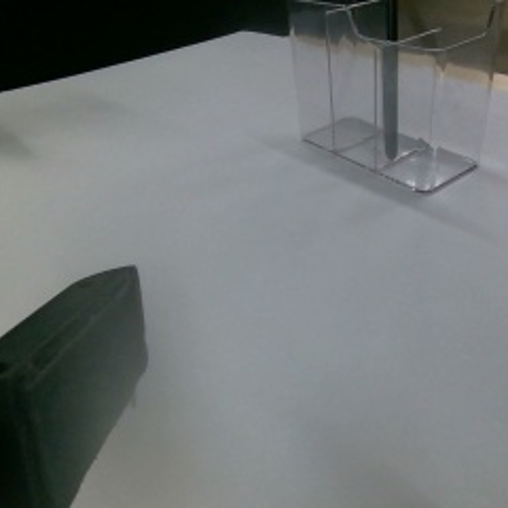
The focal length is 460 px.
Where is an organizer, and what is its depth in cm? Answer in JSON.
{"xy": [394, 75], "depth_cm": 25.4}
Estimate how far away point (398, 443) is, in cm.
15.5
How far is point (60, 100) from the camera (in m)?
0.48
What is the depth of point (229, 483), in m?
0.15
